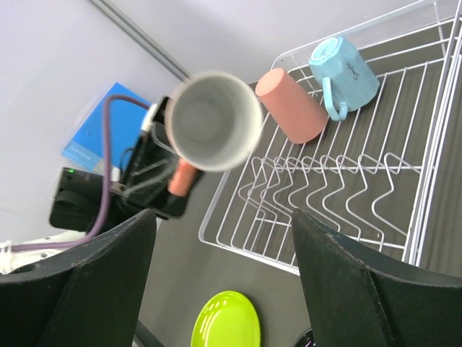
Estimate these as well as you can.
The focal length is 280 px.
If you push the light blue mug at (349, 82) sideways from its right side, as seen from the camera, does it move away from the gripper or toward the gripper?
Toward the gripper.
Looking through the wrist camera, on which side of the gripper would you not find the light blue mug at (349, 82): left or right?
Left.
